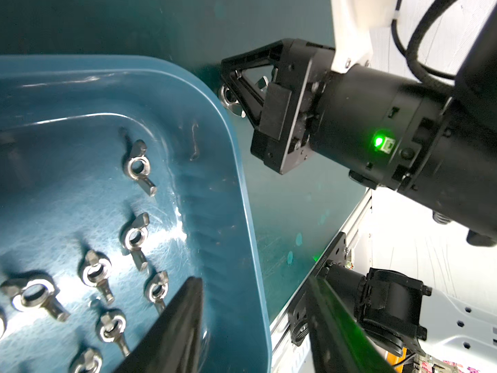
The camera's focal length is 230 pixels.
In this wrist-cam shot, is the storage box near (222, 175) on the left or the right side of the fingers?
left
Would the gripper still be short of the storage box near (222, 175) after advancing 0.03 m in the direction it points?
yes
Given the wrist camera frame, should the end effector be moved up or down to point directly at the storage box near (222, 175)?
up
